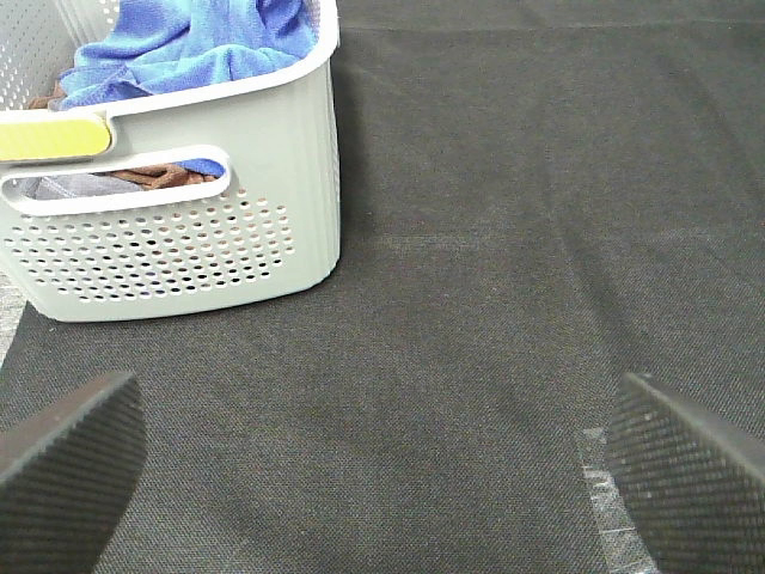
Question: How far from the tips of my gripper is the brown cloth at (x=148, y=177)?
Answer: 40.1 cm

